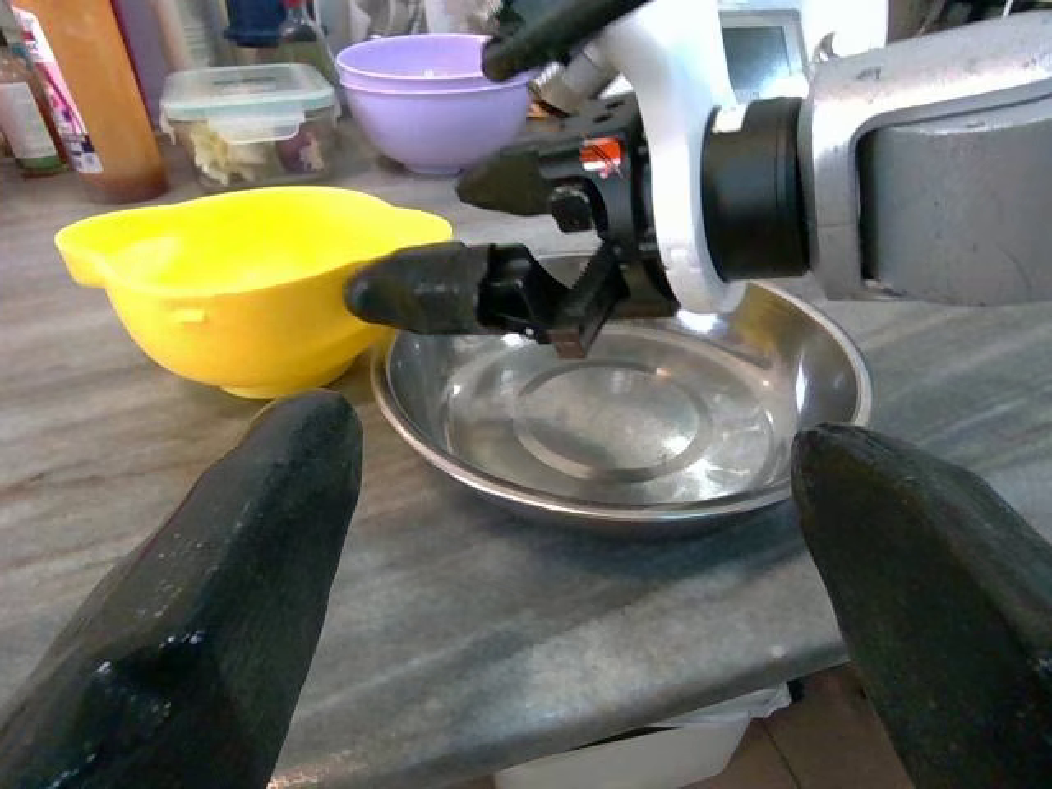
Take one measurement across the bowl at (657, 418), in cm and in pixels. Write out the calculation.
Actual size ≈ 13.6 cm
Edge pixels: (419, 452), (870, 388)
Size in the image = √((870 - 419)² + (452 - 388)²) = 456 px
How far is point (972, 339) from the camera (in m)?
0.28
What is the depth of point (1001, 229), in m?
0.12
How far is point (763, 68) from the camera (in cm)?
52.1
